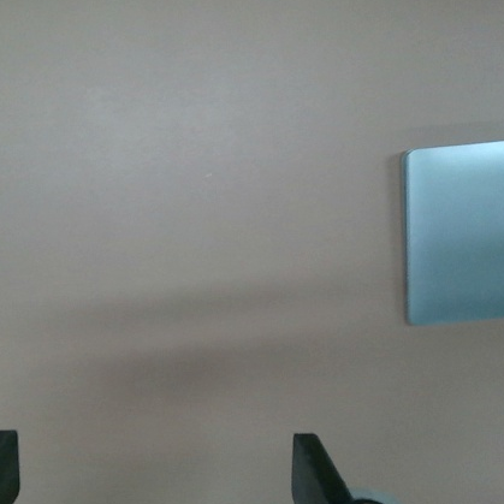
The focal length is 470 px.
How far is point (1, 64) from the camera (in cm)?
51.9
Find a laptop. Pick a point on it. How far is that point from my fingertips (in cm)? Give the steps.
Where the fingertips would meet: at (157, 442), depth ≈ 16.4 cm
Laptop: at (486, 203), depth ≈ 54.3 cm
Forward = object depth − fingertip depth = 54.3 − 16.4 = 37.9 cm
Right of the fingertips ≈ 36.2 cm
Down from the fingertips ≈ -13.6 cm
Distance = √(forward² + right² + down²) = √(37.9² + 36.2² + (-13.6)²) = 54.1 cm
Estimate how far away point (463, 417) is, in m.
0.585
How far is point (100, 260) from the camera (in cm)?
55.1
